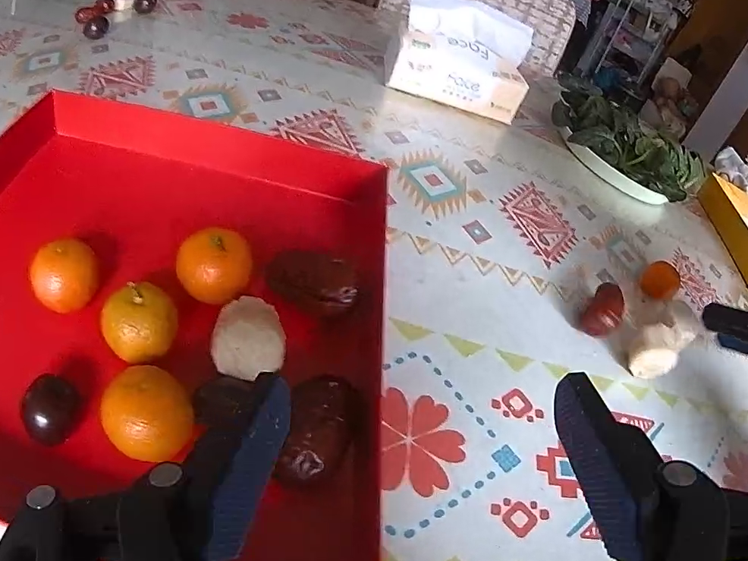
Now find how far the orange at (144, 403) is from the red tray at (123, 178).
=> 0.160 metres
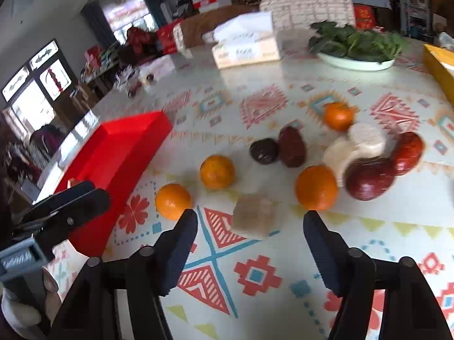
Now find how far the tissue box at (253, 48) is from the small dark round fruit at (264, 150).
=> 0.271 metres
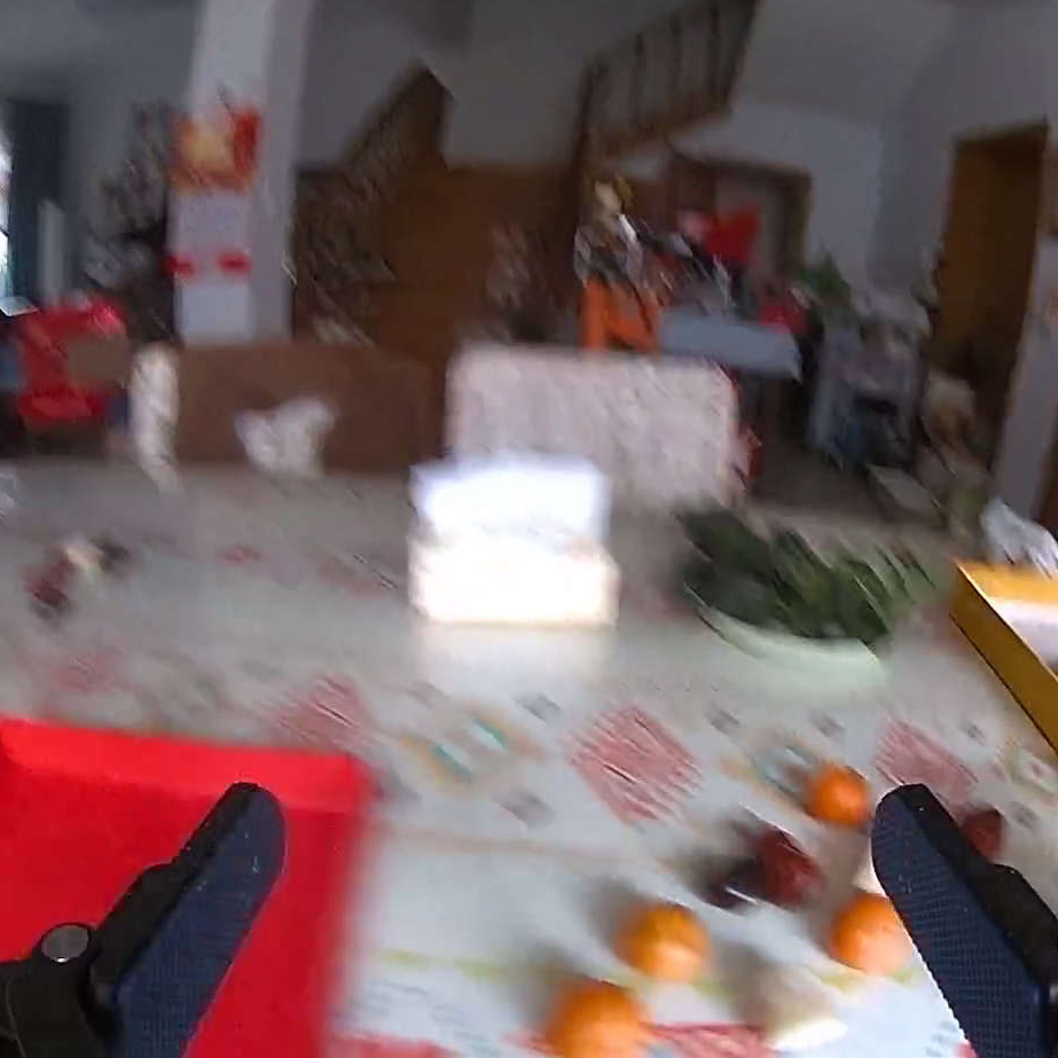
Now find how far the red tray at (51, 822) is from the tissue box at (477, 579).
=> 0.320 metres
